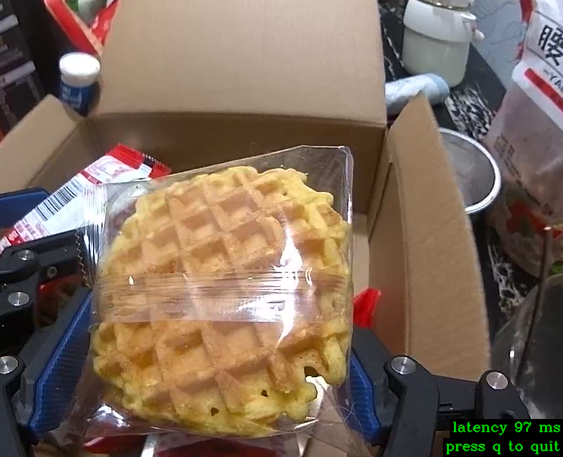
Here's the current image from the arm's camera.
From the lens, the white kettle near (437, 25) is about 354 millimetres away.
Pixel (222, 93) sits 231 millimetres from the camera.
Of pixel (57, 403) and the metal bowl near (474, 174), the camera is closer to pixel (57, 403).
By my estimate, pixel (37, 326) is 84 millimetres from the camera.
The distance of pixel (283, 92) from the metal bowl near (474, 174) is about 172 millimetres.
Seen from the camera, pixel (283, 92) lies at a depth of 226 millimetres.
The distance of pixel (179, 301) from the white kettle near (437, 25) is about 439 millimetres.
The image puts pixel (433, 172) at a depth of 153 millimetres.
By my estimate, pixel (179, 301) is 87 millimetres from the camera.
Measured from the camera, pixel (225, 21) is 232 millimetres away.
